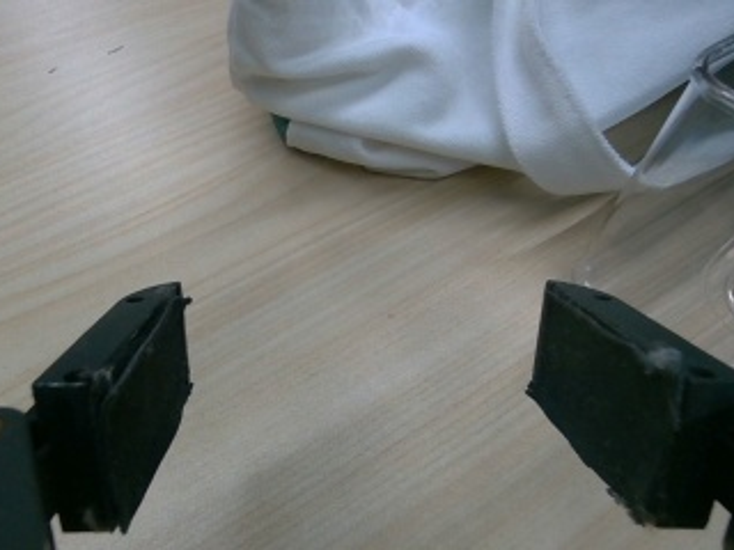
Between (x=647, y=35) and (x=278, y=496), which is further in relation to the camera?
(x=647, y=35)

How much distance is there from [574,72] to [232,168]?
0.13 metres

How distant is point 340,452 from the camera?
139 millimetres

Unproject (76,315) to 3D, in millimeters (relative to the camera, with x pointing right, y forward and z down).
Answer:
(-99, 161, 14)

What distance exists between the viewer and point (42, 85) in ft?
0.77

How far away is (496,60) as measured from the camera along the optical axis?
0.556ft

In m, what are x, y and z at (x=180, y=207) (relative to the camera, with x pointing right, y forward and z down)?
(-0.074, 0.190, -0.027)

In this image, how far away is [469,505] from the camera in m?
0.13

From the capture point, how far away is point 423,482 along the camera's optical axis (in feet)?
0.45

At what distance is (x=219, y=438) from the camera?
0.459ft

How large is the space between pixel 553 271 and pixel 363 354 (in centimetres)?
7.3

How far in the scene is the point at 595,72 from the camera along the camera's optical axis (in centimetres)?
17.3

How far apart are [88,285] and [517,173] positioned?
16.8 centimetres

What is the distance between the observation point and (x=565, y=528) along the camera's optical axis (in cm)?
13.1

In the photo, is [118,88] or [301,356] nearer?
[301,356]

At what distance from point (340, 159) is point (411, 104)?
0.115 ft

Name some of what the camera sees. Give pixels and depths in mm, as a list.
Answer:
- white bag [478,92]: 174 mm

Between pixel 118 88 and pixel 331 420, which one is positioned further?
pixel 118 88
